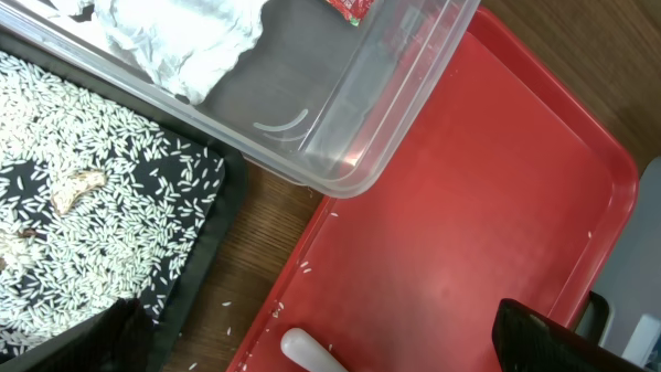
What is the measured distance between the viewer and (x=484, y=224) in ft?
1.051

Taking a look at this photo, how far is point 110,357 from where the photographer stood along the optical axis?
77 mm

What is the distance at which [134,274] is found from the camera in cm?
22.6

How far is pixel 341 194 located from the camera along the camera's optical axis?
0.159 metres

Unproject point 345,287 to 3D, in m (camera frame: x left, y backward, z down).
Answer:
(-0.012, -0.280, 0.080)

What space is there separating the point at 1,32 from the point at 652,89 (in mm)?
540

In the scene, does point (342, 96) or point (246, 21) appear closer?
point (246, 21)

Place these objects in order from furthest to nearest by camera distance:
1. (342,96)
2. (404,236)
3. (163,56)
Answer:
(404,236), (342,96), (163,56)

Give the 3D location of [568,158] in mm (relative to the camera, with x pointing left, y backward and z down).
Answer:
(-227, -344, -26)

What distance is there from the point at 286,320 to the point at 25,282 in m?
0.166

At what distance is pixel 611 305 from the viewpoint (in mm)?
356

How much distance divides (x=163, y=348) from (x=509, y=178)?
30.9 centimetres

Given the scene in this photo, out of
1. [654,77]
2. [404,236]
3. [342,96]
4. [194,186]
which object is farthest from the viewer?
[654,77]

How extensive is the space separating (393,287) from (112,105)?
9.47 inches

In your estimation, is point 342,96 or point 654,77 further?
point 654,77

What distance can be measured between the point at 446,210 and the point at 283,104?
0.162 metres

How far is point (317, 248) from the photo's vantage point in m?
0.267

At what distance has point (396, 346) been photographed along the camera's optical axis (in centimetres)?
30.6

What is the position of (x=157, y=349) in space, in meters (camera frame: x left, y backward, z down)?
(0.118, -0.238, 0.111)

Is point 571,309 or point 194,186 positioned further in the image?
point 571,309

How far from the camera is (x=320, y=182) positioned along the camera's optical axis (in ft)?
0.518

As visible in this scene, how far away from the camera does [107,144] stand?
21.1cm

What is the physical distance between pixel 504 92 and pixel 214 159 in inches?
9.59
